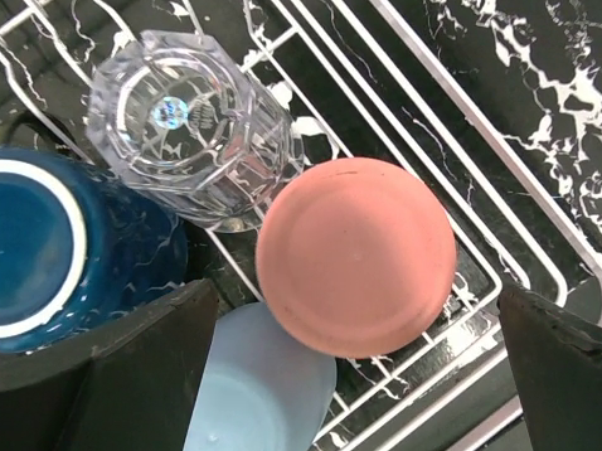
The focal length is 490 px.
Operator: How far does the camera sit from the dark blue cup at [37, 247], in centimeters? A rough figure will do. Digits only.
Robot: 19
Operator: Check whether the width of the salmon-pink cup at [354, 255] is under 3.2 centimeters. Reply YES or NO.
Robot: NO
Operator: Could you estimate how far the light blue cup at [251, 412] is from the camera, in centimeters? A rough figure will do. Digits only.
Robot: 17
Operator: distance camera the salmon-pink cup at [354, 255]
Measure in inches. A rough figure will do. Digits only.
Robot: 6
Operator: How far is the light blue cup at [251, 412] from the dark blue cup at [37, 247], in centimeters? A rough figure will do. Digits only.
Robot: 11
